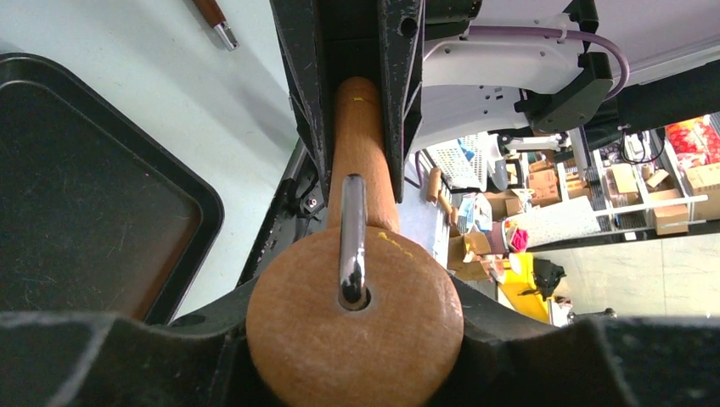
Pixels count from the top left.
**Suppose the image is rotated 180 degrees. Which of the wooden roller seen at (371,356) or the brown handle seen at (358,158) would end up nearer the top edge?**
The wooden roller

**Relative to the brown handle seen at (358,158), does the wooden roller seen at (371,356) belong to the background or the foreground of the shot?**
The foreground

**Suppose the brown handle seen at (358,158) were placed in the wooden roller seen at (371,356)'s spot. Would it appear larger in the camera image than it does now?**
Yes

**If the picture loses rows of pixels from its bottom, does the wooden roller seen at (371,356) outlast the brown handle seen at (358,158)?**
No

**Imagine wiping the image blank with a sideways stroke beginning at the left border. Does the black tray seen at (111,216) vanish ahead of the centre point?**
Yes

